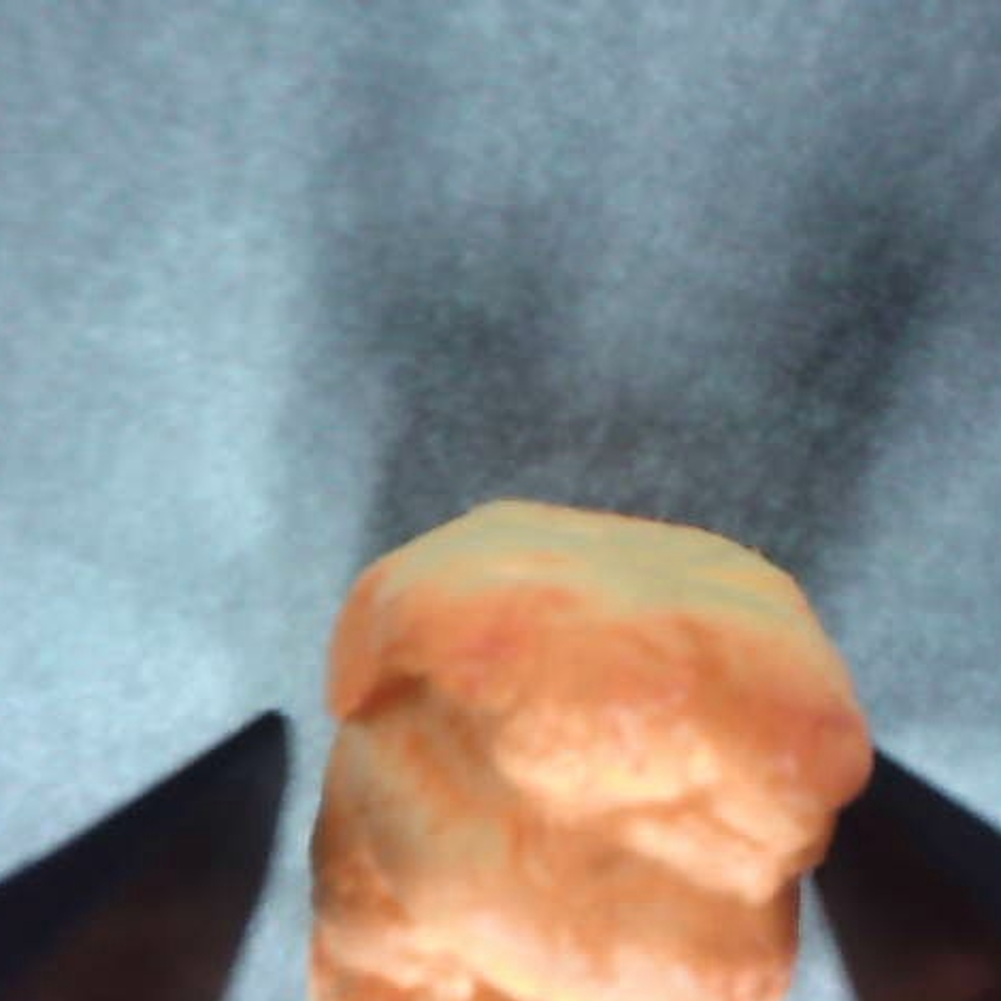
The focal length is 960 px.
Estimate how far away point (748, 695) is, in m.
0.09
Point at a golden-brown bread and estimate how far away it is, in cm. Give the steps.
Location: (599, 750)
Edges: (331, 761), (870, 761)
Apparent size = 870 − 331 = 539 px
Real size ≈ 5.2 cm
Distance = focal length × real size ÷ apparent size = 960 × 5.2 ÷ 539 = 9.3 cm
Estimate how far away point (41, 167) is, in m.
0.12
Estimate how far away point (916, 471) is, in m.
0.12
